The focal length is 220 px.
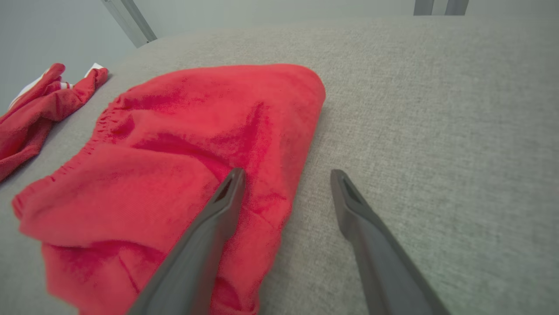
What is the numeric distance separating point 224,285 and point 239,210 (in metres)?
0.029

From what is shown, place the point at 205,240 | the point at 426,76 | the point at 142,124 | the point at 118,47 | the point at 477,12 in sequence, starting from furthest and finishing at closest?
the point at 118,47 → the point at 477,12 → the point at 426,76 → the point at 142,124 → the point at 205,240

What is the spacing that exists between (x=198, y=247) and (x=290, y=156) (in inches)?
2.17

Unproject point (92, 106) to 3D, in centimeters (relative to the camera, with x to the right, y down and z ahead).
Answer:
(-25.1, -6.7, 28.1)

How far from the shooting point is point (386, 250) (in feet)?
0.215

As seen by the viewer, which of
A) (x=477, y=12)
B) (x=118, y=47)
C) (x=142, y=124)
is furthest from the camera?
(x=118, y=47)

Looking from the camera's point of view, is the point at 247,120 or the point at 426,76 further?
the point at 426,76

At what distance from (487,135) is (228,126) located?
131mm

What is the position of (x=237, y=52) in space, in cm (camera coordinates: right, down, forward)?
(-4.9, -12.2, 25.2)

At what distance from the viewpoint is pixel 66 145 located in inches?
9.22

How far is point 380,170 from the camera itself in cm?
10.9

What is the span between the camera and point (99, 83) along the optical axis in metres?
0.325

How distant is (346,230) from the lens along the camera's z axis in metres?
0.085

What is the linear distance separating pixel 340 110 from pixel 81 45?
92.3 centimetres

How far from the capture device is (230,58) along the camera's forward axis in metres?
0.246

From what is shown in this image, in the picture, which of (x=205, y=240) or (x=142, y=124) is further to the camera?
(x=142, y=124)

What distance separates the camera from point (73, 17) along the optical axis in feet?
2.084

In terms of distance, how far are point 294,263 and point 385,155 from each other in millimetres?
71

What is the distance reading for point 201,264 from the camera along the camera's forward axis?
0.212 ft

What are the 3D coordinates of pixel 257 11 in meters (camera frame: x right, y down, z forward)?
(-0.063, -0.415, 0.609)

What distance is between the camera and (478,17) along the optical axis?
18.2 cm

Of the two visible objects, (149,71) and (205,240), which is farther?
(149,71)

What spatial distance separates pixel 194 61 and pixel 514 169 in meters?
0.308
